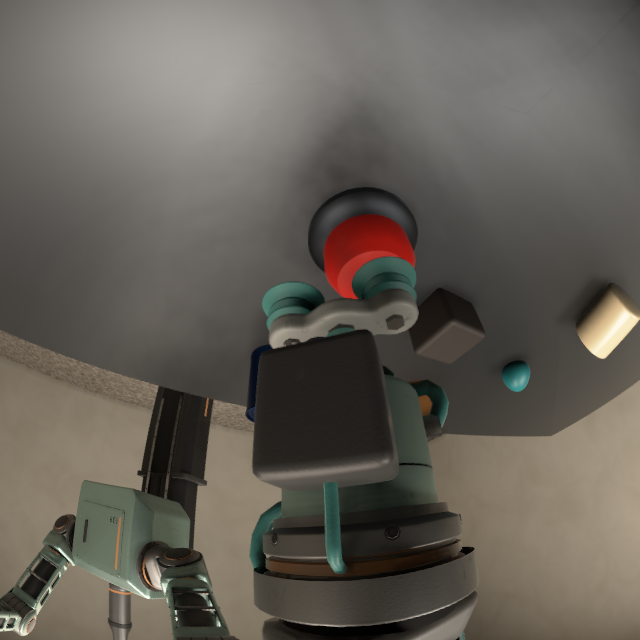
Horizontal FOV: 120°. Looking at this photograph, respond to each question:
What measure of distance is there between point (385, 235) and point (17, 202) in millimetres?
344

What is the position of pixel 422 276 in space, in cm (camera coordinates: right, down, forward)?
(10.0, -4.2, 28.5)

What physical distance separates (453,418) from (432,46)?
64.0 centimetres

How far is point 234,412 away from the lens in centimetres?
254.7

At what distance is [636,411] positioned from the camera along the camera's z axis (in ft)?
4.68

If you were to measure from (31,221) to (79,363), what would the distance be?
2448 mm

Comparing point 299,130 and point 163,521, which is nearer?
point 299,130

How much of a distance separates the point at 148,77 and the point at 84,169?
0.312 ft

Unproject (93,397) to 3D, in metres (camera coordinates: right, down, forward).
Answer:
(-2.141, 0.733, 2.278)

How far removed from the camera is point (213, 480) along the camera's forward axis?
242.8 cm

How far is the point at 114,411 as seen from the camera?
2.33 metres

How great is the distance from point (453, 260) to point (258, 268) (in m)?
0.18

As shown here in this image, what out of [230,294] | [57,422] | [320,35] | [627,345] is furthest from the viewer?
[57,422]

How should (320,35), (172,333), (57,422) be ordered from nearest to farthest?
(320,35), (172,333), (57,422)

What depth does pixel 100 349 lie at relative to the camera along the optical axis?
1.172ft

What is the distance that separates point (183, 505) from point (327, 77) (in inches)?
38.23

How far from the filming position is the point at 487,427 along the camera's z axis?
0.68 metres

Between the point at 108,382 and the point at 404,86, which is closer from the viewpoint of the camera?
the point at 404,86

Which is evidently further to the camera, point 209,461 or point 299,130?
point 209,461

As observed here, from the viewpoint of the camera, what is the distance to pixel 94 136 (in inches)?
6.18

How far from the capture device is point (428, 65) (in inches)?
5.56

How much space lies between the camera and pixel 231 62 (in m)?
0.14

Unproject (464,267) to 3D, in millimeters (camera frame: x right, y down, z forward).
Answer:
(143, -52, 277)
